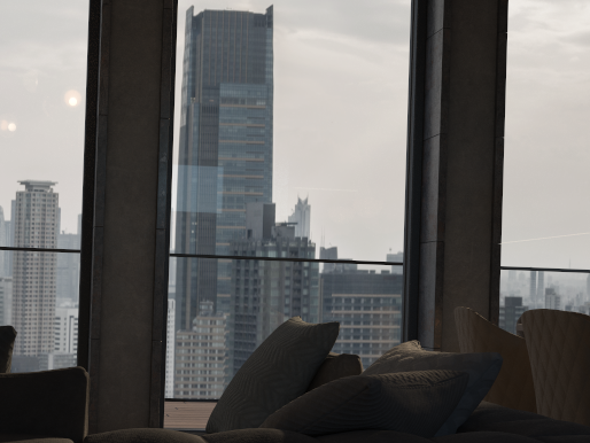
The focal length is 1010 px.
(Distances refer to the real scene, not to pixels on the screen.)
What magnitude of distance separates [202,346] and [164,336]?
23 cm

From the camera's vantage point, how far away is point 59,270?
558cm

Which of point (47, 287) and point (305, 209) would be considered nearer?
point (47, 287)

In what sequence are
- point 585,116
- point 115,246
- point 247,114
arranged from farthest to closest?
1. point 585,116
2. point 247,114
3. point 115,246

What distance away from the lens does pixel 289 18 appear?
6.00m

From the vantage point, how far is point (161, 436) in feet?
5.42

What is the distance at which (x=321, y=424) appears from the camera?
1.85 metres

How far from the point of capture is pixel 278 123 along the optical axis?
595 cm

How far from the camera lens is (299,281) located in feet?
19.4

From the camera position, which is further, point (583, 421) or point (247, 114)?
point (247, 114)

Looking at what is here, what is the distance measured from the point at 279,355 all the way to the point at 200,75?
3.13 meters

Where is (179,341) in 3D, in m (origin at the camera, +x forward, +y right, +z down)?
(5.72, -0.66, 0.68)

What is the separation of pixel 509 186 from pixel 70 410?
189 inches

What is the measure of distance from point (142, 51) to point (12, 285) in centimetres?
148

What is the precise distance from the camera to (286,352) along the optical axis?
300cm

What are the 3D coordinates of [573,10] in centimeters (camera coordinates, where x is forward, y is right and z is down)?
(643, 166, -126)

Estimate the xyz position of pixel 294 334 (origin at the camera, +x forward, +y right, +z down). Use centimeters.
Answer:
(307, 0, 34)

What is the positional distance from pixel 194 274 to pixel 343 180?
1038mm

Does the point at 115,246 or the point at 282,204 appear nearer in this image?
the point at 115,246

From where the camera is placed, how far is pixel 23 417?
1.74 metres

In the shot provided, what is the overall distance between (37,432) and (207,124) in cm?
420

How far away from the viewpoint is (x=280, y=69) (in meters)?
5.97

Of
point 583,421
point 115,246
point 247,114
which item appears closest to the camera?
point 583,421
